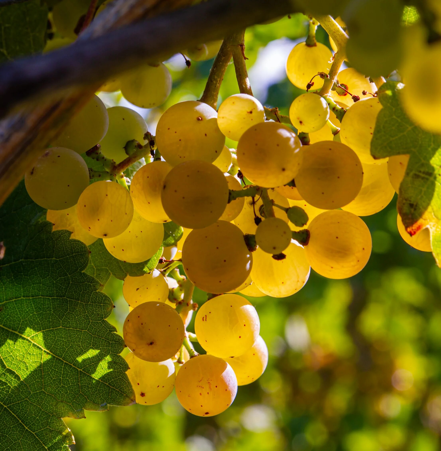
distance from camera to the green grape at pixel (217, 258)? Reply in plain English.

Depth: 144 mm.

If I'm looking through this camera, how far away is the grape leaf at pixel (115, 265)? Reply in plain English.

I'd estimate 185 mm.

Pick the farther one: the spot at pixel (29, 344) or the spot at pixel (20, 137). Reply in plain English.

The spot at pixel (29, 344) is farther.

Looking at this photo, what's the depth of the spot at pixel (276, 226)? Reply in plain English.

The depth is 145 mm.

Give the depth of the spot at pixel (234, 114) relative to the camera. Reply in plain English.

153 mm.

How far would I have to move to get from the green grape at pixel (217, 258) to the spot at pixel (29, 344) in a straight line? Reply in plain English.

Around 57 mm.

